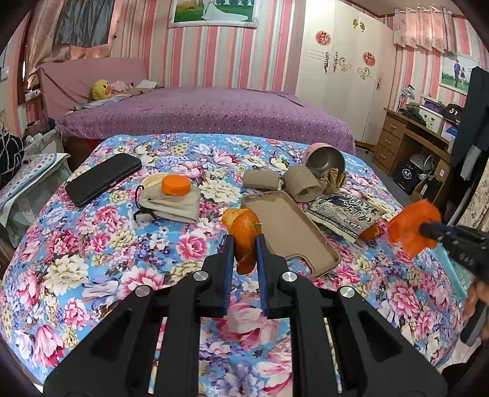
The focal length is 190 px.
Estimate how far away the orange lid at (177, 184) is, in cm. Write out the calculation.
Real size: about 4.0 cm
Opposite edges: (161, 184), (192, 185)
Size in pixels = sqrt((192 - 161)^2 + (185 - 184)^2) = 31 px
Depth = focal length * real size / size in pixels = 190 * 4.0 / 31 = 24.5 cm
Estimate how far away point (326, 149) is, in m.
0.32
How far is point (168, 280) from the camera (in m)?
0.16
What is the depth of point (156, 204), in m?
0.22
